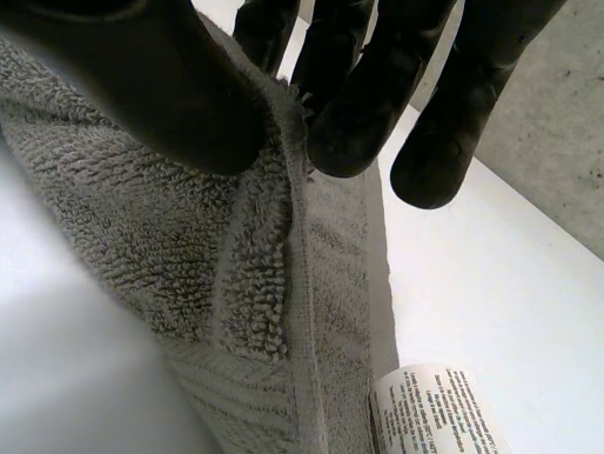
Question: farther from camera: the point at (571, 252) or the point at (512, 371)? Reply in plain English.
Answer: The point at (571, 252) is further.

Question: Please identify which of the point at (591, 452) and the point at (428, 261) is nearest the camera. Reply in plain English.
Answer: That would be the point at (591, 452).

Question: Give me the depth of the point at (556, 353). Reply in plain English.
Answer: Approximately 341 mm.

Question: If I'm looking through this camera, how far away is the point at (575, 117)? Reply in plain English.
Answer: The point at (575, 117) sits about 591 mm away.

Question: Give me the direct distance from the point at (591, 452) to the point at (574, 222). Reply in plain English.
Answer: Looks like 408 mm.

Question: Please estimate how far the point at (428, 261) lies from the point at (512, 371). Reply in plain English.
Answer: Roughly 92 mm in a straight line.

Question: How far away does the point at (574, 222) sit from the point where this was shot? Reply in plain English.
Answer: It's roughly 610 mm from the lens.

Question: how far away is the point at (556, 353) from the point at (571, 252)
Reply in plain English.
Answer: Around 262 mm.

